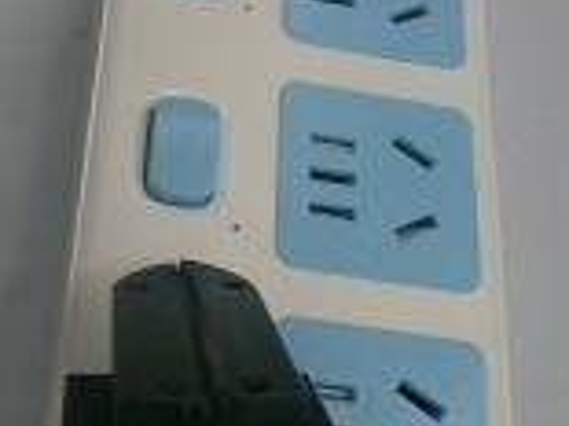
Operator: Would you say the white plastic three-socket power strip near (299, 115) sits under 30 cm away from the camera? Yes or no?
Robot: Yes.
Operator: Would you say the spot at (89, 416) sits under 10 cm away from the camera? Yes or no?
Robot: Yes.
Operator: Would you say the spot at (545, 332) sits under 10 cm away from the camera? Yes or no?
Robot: No.
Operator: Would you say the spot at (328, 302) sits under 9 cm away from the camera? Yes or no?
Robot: No.
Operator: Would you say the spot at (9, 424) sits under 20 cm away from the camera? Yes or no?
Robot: Yes.
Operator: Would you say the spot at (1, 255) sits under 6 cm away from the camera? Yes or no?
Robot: No.
